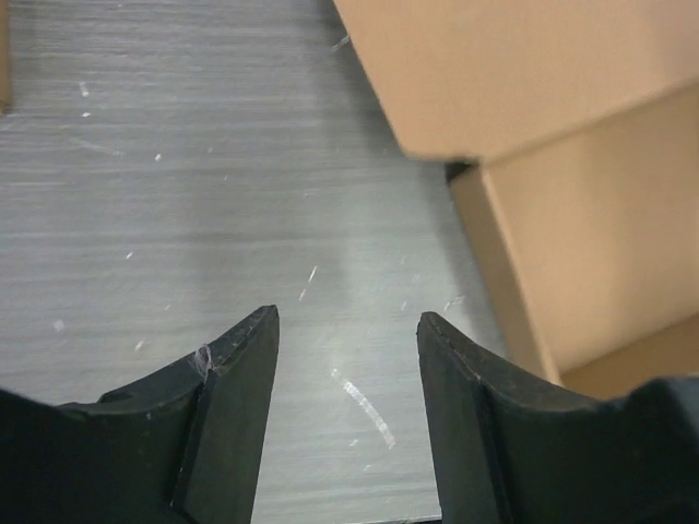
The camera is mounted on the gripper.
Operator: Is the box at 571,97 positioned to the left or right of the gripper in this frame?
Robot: Easy: right.
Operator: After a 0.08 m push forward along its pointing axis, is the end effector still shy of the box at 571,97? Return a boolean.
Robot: True
